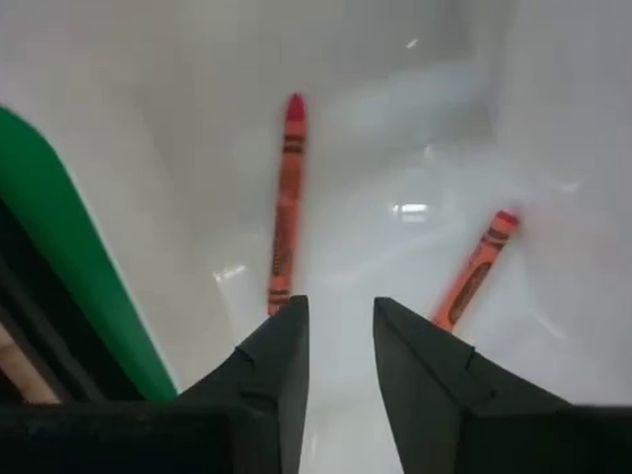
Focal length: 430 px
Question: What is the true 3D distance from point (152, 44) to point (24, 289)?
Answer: 110 millimetres.

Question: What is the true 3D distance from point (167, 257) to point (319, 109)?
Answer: 87 millimetres.

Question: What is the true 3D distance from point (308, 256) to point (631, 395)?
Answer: 158 millimetres.

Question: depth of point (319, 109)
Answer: 164 millimetres.

